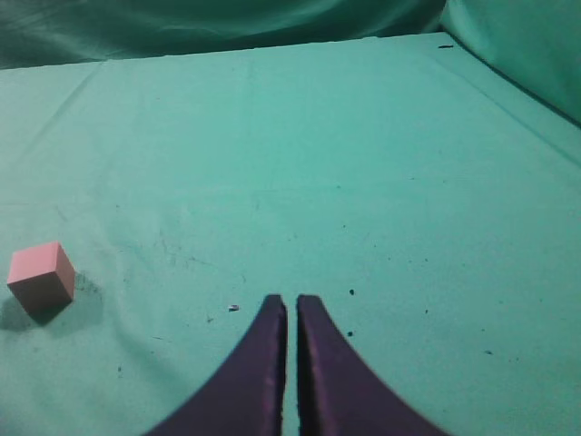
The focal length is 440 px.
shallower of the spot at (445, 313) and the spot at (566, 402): spot at (566, 402)
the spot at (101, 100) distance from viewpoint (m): 0.575
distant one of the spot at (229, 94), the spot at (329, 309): spot at (229, 94)
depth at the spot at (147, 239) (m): 0.342
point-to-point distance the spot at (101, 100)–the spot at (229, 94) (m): 0.167
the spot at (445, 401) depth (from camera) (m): 0.223
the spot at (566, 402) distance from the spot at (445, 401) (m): 0.058
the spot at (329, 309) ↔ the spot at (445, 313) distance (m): 0.068
